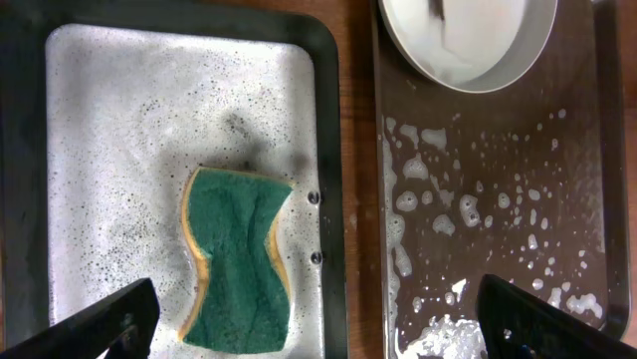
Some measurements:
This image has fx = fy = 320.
Question: At what distance from the camera does the tray at pixel (499, 200) appear? Answer in a sentence.
Answer: As far as I can tell, the tray at pixel (499, 200) is 31.3 cm from the camera.

Question: Give me the range from the camera to the green-yellow sponge. Answer in a sentence.
Answer: Seen from the camera, the green-yellow sponge lies at a depth of 21.3 cm.

